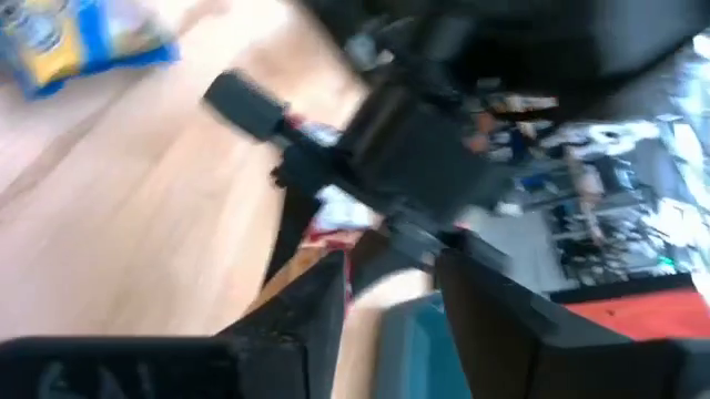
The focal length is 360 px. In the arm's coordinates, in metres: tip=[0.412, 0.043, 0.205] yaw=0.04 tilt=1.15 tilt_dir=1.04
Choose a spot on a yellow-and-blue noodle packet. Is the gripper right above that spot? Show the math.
Yellow-and-blue noodle packet: pixel (70, 39)
Going straight down, the gripper lands at: (118, 332)
Gap right in the image ≈ -0.092 m
Gap up in the image ≈ 0.156 m
Image right, in the arm's axes = (cos(yaw), sin(yaw)) = (cos(0.04), sin(0.04)) = (0.999, 0.040)
Image up, in the arm's axes = (-sin(yaw), cos(yaw)) = (-0.040, 0.999)
Move = gap right * image right + gap up * image up = -0.092 * (0.999, 0.040) + 0.156 * (-0.040, 0.999) = (-0.098, 0.152) m
Goal = tip + move = (0.412, 0.043) + (-0.098, 0.152) = (0.314, 0.195) m
Distance to move = sqrt((-0.098)^2 + 0.152^2) = 0.181 m
Lined up (within 0.02 m)? 0.181 >= 0.02, so no
